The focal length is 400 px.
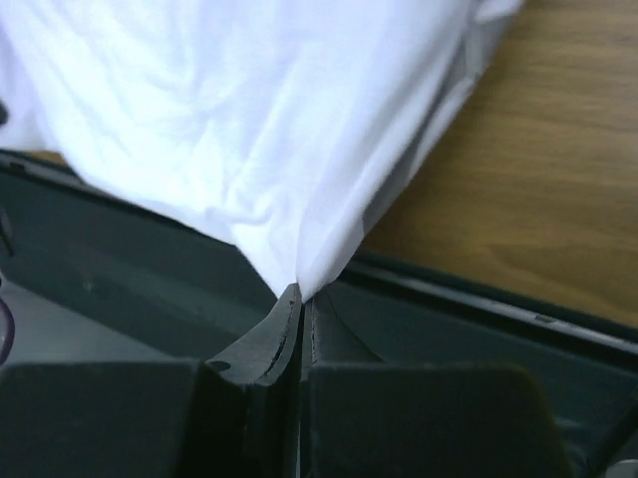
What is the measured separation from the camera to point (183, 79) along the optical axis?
0.144 m

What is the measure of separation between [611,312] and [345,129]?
0.110m

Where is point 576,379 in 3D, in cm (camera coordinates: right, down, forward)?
(10.0, 5.4, 15.3)

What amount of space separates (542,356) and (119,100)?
0.198 meters

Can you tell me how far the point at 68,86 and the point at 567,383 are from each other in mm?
239

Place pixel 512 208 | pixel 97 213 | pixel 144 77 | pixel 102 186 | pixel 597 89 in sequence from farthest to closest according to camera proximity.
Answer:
pixel 97 213 > pixel 102 186 > pixel 144 77 > pixel 512 208 > pixel 597 89

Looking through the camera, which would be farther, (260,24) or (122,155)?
(122,155)

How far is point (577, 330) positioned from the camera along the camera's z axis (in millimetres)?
142

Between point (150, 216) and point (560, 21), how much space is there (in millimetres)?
198

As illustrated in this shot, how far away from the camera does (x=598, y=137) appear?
109 mm

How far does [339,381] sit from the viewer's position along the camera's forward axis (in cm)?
3.3

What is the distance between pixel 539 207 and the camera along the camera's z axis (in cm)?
12.6

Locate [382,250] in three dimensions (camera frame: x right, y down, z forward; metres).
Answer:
(0.025, 0.003, 0.160)

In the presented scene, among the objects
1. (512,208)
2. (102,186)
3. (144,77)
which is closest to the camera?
(512,208)

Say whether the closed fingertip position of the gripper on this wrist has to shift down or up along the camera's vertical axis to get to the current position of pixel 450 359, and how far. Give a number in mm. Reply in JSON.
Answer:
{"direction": "down", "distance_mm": 34}

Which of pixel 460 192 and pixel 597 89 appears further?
pixel 460 192

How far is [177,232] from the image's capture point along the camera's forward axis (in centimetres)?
20.9

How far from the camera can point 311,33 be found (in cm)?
11.7

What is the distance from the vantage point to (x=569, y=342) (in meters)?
0.146

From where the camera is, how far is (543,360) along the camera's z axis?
0.506 feet

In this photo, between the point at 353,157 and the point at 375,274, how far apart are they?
63 mm

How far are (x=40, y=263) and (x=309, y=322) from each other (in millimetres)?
292

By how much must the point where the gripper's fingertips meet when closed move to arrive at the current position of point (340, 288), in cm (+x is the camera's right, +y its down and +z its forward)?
(1.4, 0.2, 3.2)

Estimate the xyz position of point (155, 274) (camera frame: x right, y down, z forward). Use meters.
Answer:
(-0.102, 0.020, 0.241)

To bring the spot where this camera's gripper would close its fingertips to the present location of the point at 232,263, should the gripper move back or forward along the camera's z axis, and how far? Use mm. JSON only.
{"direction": "forward", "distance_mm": 54}

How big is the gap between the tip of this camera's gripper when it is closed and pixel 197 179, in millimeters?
64

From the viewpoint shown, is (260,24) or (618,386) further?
(618,386)
